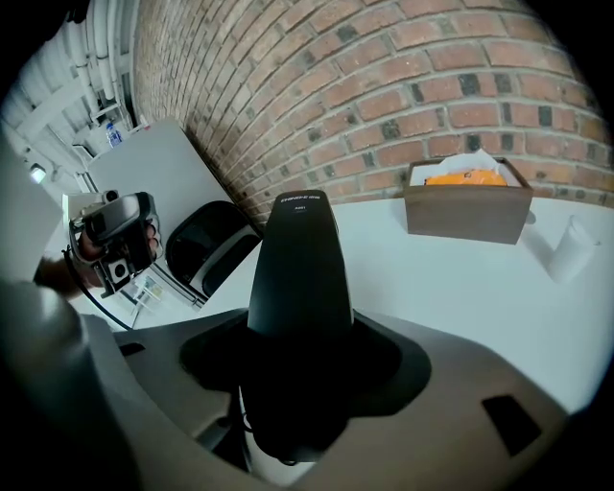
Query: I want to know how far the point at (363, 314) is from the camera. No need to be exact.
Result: Maybe 9 cm.
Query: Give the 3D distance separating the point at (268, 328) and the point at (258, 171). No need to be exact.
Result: approx 63 cm
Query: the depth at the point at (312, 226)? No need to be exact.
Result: Estimated at 11 cm.
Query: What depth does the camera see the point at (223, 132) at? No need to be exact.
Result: It's 49 cm away.
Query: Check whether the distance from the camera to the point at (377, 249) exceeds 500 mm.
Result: No.
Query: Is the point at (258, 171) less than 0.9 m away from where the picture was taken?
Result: Yes.
